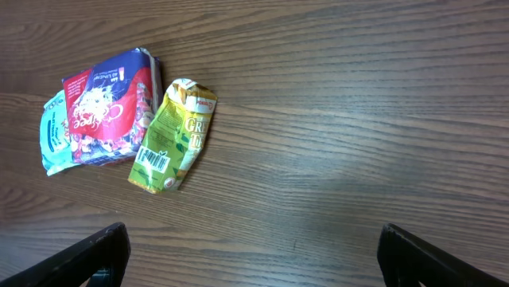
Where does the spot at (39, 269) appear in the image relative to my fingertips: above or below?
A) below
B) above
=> A) below
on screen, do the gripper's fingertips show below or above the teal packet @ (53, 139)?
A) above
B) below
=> B) below
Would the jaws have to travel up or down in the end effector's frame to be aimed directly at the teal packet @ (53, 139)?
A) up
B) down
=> B) down
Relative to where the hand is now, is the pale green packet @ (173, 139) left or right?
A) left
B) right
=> A) left
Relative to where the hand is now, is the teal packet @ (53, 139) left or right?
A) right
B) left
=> B) left
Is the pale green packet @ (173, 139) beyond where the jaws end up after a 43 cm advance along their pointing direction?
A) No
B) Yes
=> A) No
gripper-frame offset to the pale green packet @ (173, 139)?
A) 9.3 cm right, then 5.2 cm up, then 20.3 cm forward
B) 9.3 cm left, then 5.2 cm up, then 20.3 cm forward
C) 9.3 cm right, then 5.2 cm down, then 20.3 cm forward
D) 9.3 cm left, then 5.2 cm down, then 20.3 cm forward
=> D) 9.3 cm left, then 5.2 cm down, then 20.3 cm forward
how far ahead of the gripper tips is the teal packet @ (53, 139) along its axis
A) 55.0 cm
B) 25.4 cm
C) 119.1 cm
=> B) 25.4 cm
